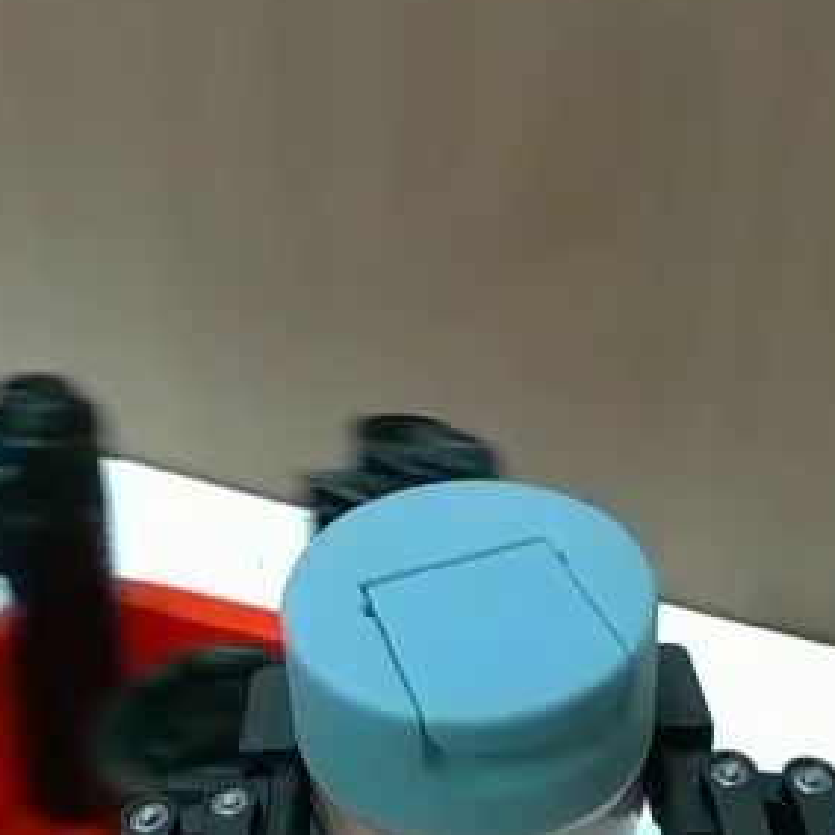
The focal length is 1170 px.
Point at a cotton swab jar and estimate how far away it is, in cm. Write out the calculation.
Pixel: (467, 621)
Opposite edges: (297, 727), (653, 698)
Span in pixels = √((653 − 297)² + (727 − 698)²) = 357 px
Actual span ≈ 4.1 cm
Depth = focal length × actual span ÷ span in pixels = 1170 × 4.1 ÷ 357 = 13.4 cm
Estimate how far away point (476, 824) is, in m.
0.123
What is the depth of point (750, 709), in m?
0.474
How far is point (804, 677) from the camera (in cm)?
49.4
